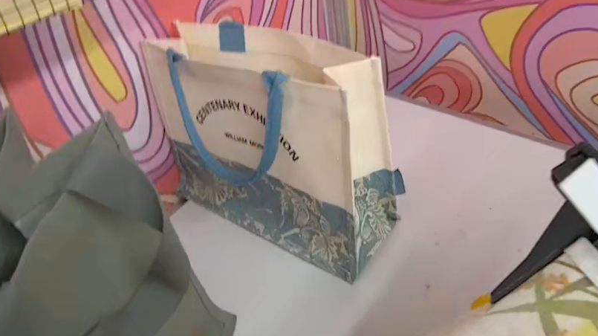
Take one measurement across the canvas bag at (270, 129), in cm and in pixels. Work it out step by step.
Physical size ≈ 28.0 cm
Opposite edges: (227, 217), (316, 39)
Size in pixels = √((316 - 227)² + (217 - 39)²) = 199 px
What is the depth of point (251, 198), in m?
0.69
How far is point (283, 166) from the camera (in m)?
0.62
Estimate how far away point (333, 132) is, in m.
0.55
